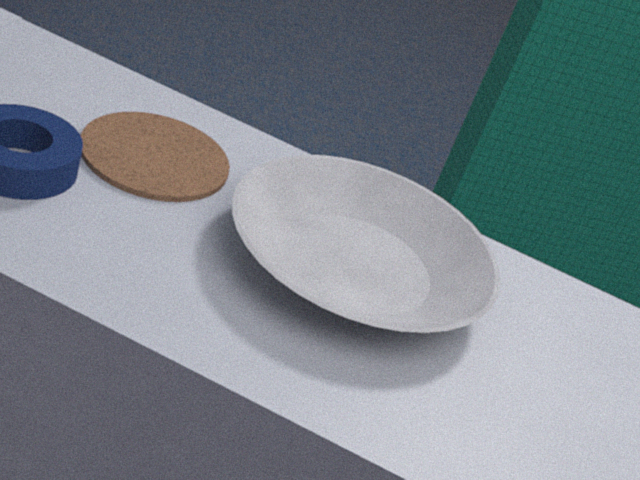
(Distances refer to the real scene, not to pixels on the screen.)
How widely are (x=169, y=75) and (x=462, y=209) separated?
4.524 ft

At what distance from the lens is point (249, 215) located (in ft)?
1.658

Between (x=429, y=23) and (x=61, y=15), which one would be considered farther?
(x=429, y=23)

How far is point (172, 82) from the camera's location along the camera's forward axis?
288.4 cm

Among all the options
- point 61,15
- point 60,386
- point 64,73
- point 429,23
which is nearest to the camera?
point 60,386

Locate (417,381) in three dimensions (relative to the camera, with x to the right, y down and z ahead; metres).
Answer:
(0.048, 0.070, 0.467)

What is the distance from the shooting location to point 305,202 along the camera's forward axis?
1.808ft

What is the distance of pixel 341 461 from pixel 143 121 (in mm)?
259

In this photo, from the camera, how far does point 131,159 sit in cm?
54.0

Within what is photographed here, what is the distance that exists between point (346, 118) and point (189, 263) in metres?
2.593

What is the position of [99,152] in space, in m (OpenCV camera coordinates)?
(-0.125, -0.050, 0.536)

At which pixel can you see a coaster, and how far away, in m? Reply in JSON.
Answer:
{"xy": [154, 156], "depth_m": 0.549}

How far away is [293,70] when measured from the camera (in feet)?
10.529

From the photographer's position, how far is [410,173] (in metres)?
2.880

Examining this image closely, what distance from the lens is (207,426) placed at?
0.440m

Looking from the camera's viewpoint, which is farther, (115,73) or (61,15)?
(61,15)

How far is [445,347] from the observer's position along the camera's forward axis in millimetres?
496

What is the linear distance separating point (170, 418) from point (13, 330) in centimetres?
8.8
